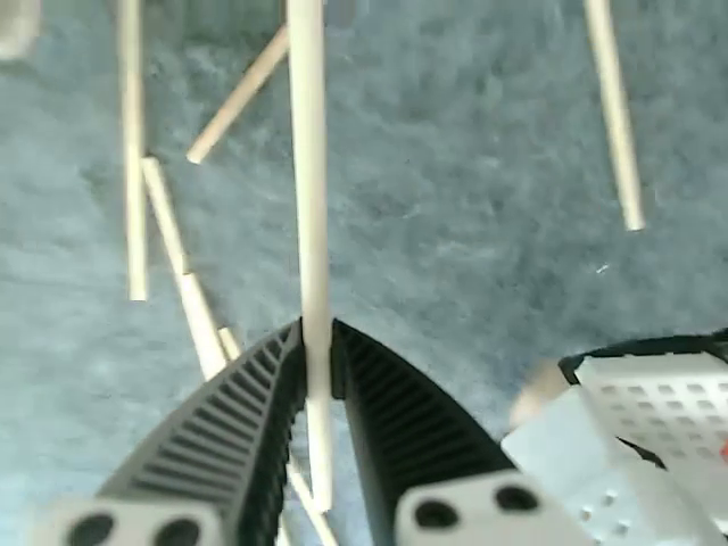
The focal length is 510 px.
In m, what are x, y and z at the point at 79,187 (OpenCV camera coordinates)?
(-0.116, -0.036, 0.211)

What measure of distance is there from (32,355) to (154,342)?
6.2 centimetres

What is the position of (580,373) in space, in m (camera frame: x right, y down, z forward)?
(0.089, 0.040, 0.211)

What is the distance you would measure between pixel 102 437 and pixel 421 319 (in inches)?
6.70

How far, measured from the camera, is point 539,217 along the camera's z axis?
19.6cm

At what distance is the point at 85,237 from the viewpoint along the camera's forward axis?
0.218 meters

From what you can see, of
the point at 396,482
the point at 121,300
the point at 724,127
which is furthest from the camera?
the point at 121,300

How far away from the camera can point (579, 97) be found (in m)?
0.180

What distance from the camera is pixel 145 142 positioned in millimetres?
201

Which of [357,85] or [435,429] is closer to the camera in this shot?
[435,429]

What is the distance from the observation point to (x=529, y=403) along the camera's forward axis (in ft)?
0.730

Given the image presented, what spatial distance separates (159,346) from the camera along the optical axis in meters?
0.233

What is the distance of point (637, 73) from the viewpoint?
176 millimetres

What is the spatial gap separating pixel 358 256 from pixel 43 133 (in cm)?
13.4

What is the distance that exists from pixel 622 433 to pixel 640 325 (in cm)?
4.4

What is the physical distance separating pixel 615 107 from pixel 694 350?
10.2 centimetres

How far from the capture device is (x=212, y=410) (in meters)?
0.098

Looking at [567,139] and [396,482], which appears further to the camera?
[567,139]

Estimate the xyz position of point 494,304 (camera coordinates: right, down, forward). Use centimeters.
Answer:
(5.4, 1.2, 20.9)

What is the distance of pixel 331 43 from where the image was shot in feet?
0.595

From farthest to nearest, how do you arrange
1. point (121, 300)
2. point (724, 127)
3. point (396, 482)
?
point (121, 300)
point (724, 127)
point (396, 482)

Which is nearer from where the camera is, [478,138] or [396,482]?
[396,482]

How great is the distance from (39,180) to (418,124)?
156 mm
